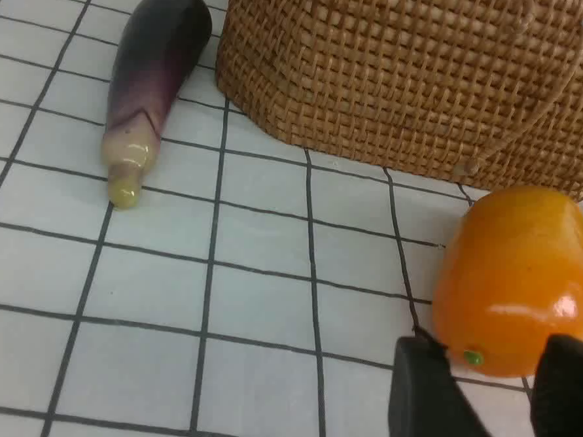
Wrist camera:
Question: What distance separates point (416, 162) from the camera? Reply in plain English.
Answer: Point (416, 162) appears at a camera distance of 34 centimetres.

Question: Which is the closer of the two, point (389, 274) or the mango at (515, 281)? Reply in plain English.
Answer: Point (389, 274) and the mango at (515, 281) differ in depth, and the closer of them is the mango at (515, 281).

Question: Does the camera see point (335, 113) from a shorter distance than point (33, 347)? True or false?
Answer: False

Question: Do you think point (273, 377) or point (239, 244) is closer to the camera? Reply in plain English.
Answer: Out of point (273, 377) and point (239, 244), closest to the camera is point (273, 377).

